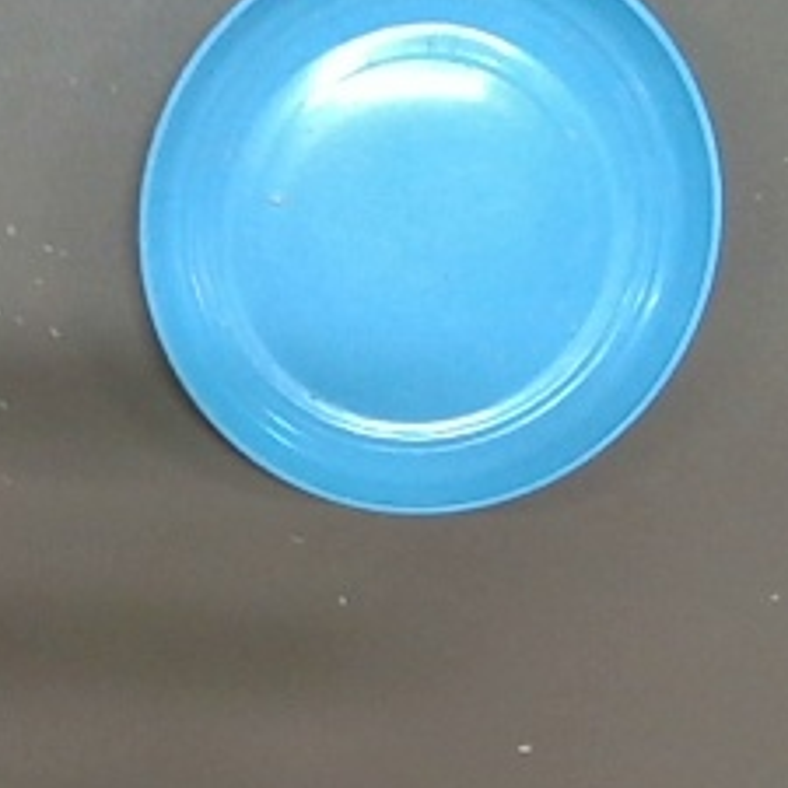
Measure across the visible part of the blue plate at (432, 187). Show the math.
True span ≈ 19.8 cm
Edges: (141, 217), (719, 217)
Apparent span = 719 - 141 = 578 px
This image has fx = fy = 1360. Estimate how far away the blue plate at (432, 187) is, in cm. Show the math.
Depth = focal length · true span / apparent span = 1360 · 19.8 / 578 = 46.6 cm
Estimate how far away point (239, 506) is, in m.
0.516
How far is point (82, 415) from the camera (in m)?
0.504
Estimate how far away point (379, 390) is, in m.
0.496
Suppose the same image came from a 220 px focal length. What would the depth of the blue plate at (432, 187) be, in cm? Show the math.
Depth = focal length · true span / apparent span = 220 · 19.8 / 578 = 7.5 cm
